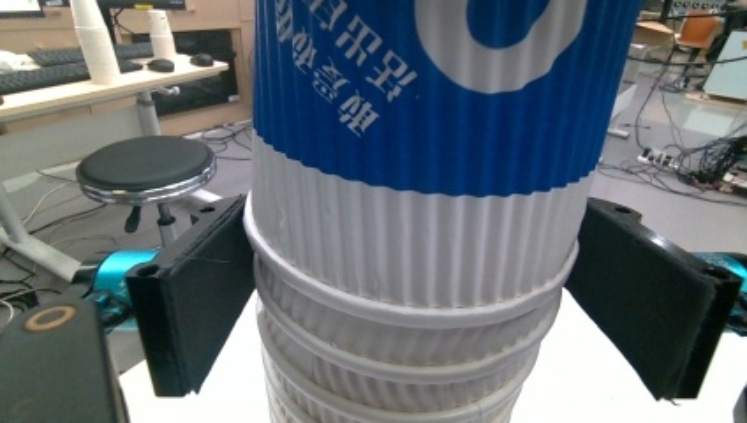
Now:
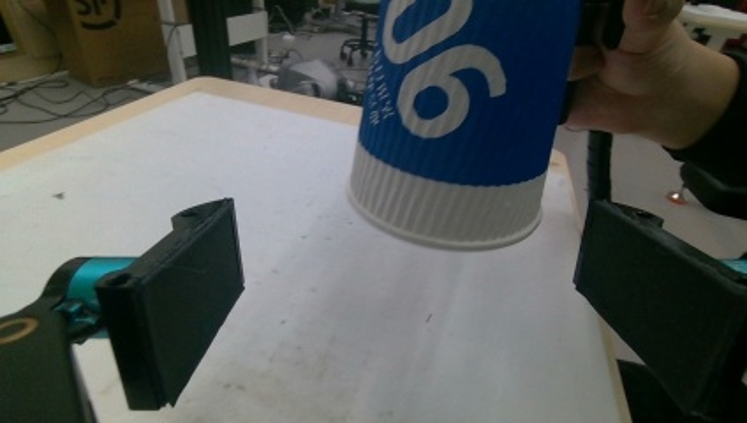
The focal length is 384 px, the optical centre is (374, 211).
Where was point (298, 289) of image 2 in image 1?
out of view
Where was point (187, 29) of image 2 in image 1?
hidden
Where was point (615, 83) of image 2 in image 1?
out of view
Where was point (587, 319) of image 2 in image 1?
out of view
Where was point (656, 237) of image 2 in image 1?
on the gripper
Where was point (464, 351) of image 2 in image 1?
out of view
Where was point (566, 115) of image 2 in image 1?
out of view
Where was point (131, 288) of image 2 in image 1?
on the gripper
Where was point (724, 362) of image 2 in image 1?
on the gripper
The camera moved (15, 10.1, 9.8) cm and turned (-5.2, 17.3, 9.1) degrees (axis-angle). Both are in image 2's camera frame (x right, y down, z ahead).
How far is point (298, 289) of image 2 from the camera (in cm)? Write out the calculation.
In image 1: out of view, so can't triangulate
Estimated depth ≈ 26.0 cm
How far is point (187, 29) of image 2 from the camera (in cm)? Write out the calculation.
In image 1: hidden, so can't triangulate
Estimated depth ≈ 192.6 cm
